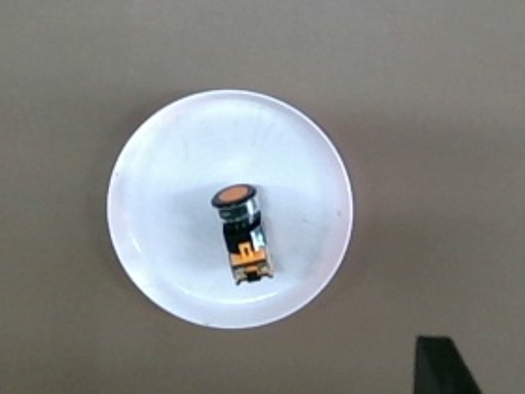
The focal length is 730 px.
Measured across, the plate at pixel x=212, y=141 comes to 0.19m.
